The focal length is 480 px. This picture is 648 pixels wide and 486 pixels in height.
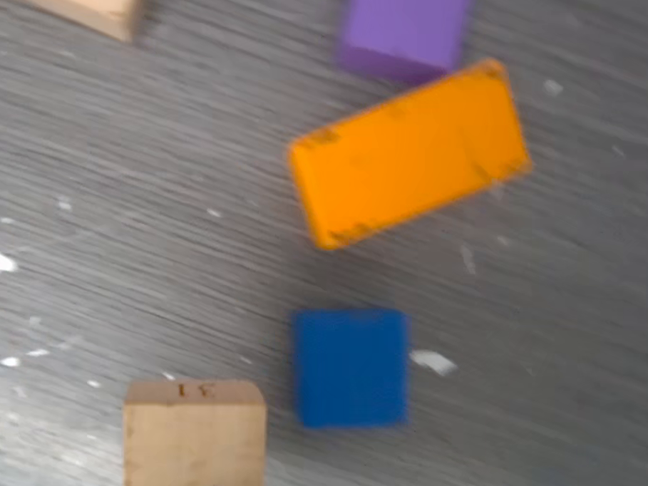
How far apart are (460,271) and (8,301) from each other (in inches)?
5.41

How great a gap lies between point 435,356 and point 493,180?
0.165 feet

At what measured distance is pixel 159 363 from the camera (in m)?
0.137

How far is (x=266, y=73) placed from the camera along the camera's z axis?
146mm

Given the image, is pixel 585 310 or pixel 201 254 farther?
pixel 585 310

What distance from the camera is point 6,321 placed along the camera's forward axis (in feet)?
0.416

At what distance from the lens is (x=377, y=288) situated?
153 millimetres

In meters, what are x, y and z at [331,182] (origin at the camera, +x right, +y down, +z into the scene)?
(0.001, -0.014, 0.135)

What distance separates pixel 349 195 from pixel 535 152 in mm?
61

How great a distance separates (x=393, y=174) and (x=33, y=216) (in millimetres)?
103

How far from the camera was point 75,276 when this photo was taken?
0.132 m

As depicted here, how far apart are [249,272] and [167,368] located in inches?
1.48

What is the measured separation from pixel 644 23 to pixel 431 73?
0.067 m

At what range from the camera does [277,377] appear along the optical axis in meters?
0.146

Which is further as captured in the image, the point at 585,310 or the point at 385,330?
the point at 585,310

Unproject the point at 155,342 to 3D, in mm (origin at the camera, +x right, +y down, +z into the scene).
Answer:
(-51, 28, 137)

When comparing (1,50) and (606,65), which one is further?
(606,65)

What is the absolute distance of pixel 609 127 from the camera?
0.554 feet

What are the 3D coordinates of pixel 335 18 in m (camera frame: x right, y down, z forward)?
(0.001, -0.059, 0.151)

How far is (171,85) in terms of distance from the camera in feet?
0.457

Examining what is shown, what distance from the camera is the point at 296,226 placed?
5.81 inches
